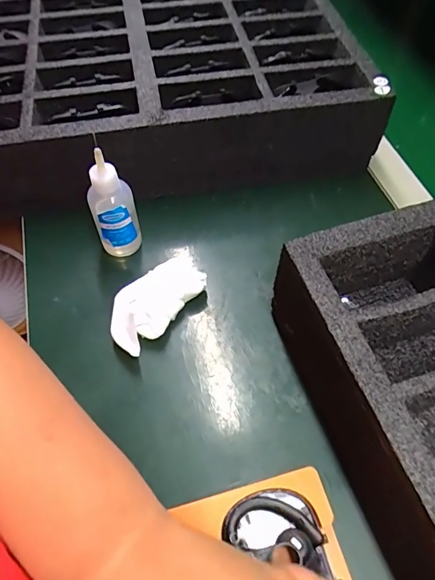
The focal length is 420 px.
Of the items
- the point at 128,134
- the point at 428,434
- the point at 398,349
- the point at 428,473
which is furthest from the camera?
the point at 128,134

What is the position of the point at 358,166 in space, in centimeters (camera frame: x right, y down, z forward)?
(13.9, -12.2, 41.9)

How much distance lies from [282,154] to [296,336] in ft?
0.61

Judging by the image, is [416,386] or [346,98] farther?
[346,98]

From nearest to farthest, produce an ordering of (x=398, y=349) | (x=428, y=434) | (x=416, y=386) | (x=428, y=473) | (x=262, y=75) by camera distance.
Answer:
(x=428, y=473) → (x=416, y=386) → (x=428, y=434) → (x=398, y=349) → (x=262, y=75)

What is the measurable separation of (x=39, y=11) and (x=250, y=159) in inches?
10.99

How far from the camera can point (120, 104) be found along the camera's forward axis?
1.230ft

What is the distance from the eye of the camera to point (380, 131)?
0.40 metres

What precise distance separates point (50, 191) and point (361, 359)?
0.30 meters

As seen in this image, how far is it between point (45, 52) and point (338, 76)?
0.28 meters

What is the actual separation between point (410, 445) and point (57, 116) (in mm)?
352

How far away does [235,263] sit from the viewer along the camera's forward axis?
1.238ft

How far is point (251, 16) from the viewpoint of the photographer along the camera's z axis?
46.9cm

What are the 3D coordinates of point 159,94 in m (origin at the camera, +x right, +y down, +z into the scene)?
(-0.051, -0.171, 0.371)

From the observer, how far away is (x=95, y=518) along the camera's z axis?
0.18m

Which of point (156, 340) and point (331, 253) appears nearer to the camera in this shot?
point (331, 253)

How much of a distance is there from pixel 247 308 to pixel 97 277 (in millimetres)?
134

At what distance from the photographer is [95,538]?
0.586 feet

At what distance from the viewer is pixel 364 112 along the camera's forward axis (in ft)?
1.26

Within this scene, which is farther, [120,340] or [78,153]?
[78,153]

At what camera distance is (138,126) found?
0.35m

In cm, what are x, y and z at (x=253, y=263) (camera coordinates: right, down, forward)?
(3.3, -2.4, 38.0)

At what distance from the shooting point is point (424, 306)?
0.26 metres
